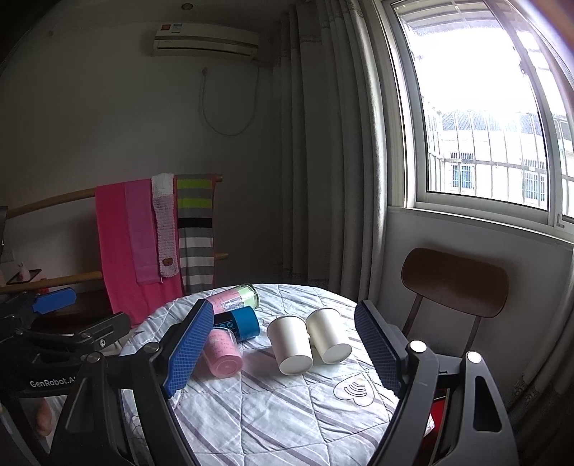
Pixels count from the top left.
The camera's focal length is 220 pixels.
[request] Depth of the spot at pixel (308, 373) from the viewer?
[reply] 12.1 in
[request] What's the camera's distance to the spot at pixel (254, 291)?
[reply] 19.8 in
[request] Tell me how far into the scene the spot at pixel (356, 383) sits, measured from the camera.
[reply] 10.8 in
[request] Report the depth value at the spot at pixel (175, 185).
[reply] 42.0 in
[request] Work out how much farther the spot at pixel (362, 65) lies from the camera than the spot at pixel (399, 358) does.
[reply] 24.5 in
